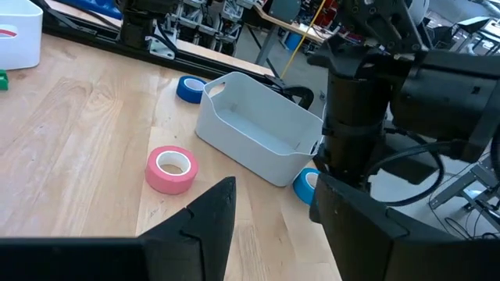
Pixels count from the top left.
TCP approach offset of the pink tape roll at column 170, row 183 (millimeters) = 165
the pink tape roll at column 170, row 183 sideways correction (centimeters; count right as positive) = -11
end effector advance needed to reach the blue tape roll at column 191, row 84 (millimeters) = 393
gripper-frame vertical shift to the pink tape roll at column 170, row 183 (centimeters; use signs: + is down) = 10
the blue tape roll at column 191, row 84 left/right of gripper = left
